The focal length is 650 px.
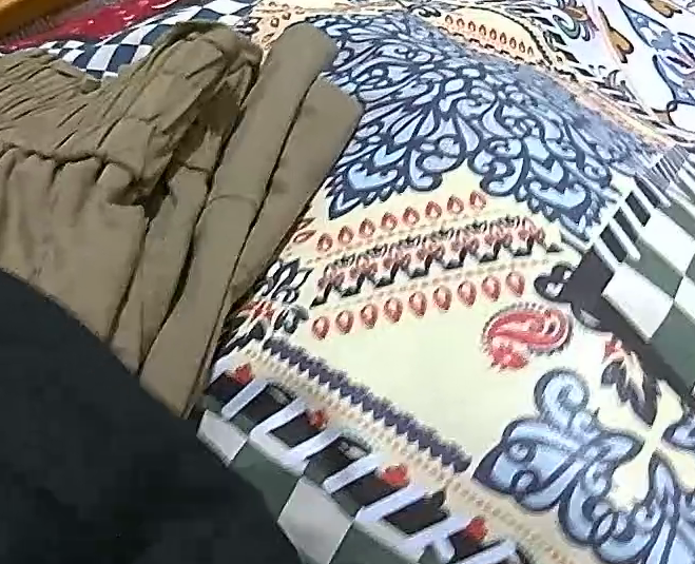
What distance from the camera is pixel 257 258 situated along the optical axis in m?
0.138

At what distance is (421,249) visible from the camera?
0.148 m

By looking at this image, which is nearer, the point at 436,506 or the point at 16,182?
the point at 436,506

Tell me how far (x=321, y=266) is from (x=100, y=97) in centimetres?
10.3

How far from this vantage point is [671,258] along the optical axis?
0.143 meters

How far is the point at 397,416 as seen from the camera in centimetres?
12.9

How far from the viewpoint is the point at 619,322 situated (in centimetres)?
13.0

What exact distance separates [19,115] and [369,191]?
0.422ft

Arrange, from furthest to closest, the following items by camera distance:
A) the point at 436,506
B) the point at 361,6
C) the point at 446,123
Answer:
the point at 361,6 → the point at 446,123 → the point at 436,506

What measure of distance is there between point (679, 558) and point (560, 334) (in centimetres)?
5.1

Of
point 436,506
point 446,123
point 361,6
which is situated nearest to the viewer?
point 436,506

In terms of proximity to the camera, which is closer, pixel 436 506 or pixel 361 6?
pixel 436 506

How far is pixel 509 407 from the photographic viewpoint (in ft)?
0.410

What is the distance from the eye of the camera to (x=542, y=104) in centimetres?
18.6

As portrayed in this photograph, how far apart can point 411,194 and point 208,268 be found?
56 millimetres

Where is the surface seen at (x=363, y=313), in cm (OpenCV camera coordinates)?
(0.3, 0.7, 14.2)

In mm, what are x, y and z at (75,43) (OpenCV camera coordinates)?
(-136, -134, 311)

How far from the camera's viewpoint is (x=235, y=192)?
142 millimetres

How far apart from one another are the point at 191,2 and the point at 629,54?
231 mm

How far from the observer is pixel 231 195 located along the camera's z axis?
14.1 cm

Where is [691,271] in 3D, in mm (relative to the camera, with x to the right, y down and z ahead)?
(83, -7, 142)

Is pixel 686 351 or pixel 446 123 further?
pixel 446 123

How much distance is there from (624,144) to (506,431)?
0.104 m
